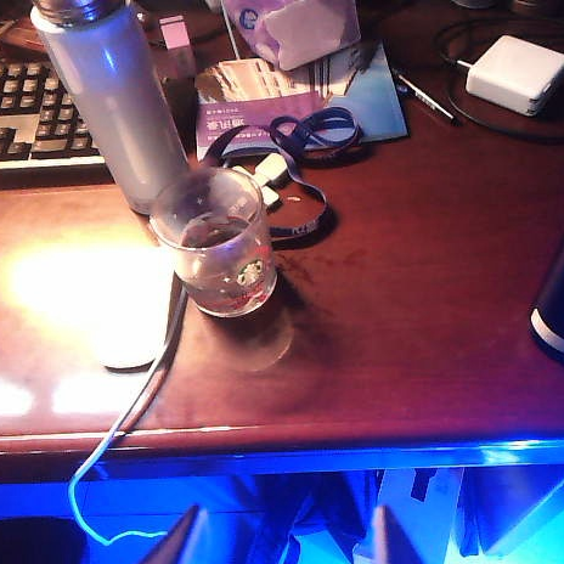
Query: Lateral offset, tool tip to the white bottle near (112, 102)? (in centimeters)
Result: 16 cm to the left
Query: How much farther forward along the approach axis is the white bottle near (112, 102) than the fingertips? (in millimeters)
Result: 358 mm
